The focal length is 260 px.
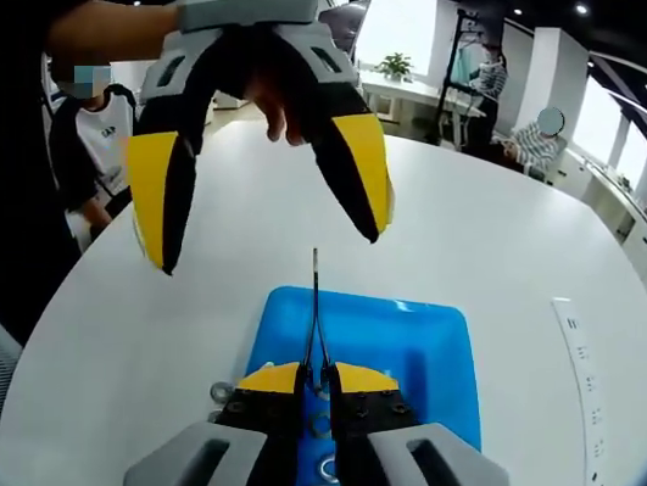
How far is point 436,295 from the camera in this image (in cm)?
22.0

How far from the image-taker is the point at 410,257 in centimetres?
25.5

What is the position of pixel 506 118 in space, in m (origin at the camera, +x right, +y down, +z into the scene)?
(2.774, -1.902, 2.845)

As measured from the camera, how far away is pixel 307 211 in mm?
298

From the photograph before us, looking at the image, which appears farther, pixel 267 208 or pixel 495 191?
pixel 495 191

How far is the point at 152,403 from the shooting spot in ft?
0.402

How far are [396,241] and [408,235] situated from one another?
0.85 inches

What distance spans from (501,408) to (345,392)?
163 millimetres

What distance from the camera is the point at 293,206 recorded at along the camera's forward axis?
0.304m

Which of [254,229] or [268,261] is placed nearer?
[268,261]

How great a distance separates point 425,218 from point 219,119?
11.728 feet

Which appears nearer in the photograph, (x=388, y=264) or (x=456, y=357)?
(x=456, y=357)

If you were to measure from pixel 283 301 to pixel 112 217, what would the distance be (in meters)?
0.766

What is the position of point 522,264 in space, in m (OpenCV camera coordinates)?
(0.259, 0.027, 0.262)

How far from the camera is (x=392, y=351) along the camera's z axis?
0.169 metres

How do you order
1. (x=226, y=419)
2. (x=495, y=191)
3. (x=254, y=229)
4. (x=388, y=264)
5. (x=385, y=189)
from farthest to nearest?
(x=495, y=191) > (x=254, y=229) > (x=388, y=264) > (x=385, y=189) > (x=226, y=419)

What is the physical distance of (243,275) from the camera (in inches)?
8.64

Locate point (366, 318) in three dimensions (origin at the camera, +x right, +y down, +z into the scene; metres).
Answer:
(0.027, 0.047, 0.154)

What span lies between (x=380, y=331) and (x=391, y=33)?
4108mm

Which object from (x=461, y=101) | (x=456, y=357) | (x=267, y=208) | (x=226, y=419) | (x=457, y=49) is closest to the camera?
(x=226, y=419)

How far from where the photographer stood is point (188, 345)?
0.163 meters

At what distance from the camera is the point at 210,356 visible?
0.523 feet

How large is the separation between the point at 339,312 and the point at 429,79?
4.160m
